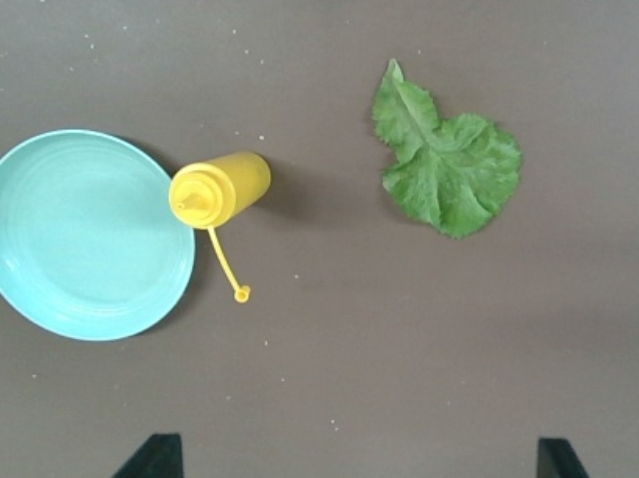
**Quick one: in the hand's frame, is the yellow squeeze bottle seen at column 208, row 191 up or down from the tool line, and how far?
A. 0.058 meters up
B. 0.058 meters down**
A.

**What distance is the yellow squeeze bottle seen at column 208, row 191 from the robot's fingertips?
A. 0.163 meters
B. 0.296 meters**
B.

